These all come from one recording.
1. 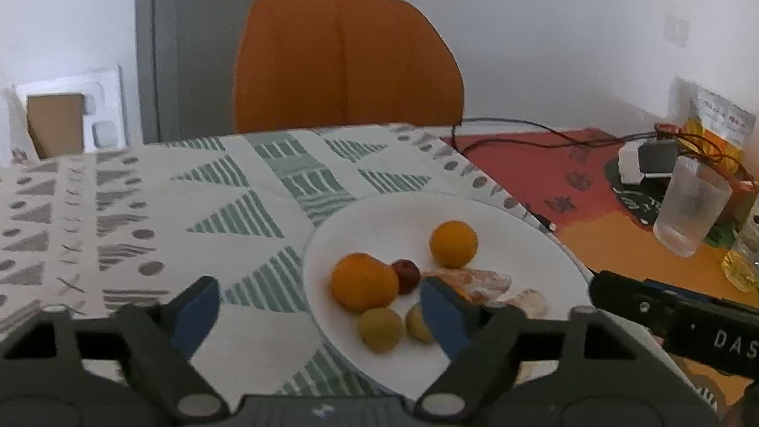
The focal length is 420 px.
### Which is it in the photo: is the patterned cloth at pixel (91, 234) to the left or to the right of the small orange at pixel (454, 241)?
left

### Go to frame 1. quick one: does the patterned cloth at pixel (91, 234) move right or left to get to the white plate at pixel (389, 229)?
right

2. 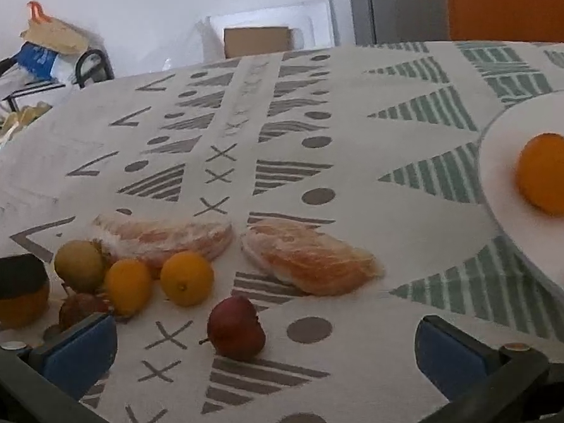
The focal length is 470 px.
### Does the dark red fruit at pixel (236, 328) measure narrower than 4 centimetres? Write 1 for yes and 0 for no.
1

